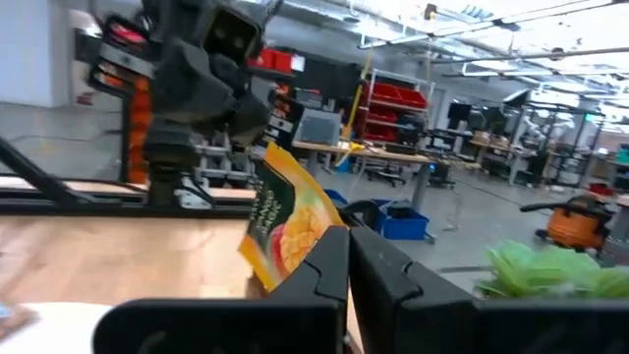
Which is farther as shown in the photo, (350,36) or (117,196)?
(350,36)

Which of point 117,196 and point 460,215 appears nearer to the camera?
point 117,196

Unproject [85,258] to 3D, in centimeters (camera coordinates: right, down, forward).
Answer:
(-30.1, 10.3, 40.8)

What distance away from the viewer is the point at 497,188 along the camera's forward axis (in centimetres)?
460.2

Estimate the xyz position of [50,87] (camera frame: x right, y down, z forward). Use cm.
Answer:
(-363.9, -125.4, 430.2)

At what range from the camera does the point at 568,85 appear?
4.62 meters

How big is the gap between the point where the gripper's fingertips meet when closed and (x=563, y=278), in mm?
188

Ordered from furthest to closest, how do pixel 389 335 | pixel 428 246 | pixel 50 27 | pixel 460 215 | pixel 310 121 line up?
pixel 50 27, pixel 460 215, pixel 428 246, pixel 310 121, pixel 389 335

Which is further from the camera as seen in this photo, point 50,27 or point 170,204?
point 50,27

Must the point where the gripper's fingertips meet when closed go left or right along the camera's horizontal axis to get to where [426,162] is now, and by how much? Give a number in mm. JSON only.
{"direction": "right", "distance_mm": 869}

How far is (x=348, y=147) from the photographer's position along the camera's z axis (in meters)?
2.24

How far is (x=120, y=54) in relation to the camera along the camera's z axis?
242mm

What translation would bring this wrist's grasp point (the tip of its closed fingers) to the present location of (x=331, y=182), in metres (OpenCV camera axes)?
(0.157, 0.022, 3.461)

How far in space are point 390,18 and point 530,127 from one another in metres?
2.64

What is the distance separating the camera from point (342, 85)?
12.119ft

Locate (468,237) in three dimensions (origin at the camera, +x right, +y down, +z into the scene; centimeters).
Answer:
(141.1, 54.6, 294.8)

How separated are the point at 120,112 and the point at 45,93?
10.802 feet

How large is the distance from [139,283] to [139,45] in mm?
273

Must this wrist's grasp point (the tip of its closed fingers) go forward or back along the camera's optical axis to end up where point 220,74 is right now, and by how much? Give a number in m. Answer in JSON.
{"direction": "forward", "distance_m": 0.182}

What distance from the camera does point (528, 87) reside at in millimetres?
4804

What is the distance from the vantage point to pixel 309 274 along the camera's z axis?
67 millimetres

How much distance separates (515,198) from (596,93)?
193.0cm

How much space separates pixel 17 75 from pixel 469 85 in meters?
6.30

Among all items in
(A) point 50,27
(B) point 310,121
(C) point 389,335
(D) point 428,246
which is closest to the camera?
(C) point 389,335

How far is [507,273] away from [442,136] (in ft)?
15.48

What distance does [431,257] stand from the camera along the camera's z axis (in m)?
2.44

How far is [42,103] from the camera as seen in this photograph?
430.9 centimetres
